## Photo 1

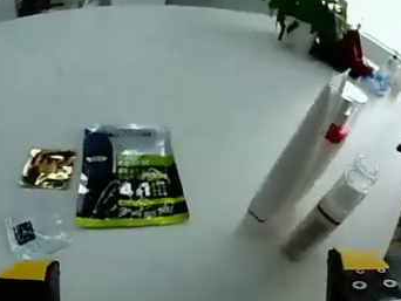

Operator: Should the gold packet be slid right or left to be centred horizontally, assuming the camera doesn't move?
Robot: right
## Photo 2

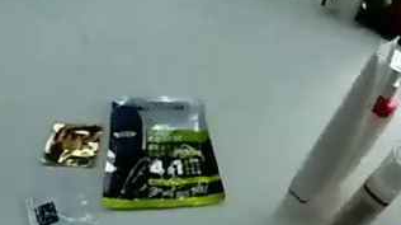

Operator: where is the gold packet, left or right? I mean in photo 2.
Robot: left
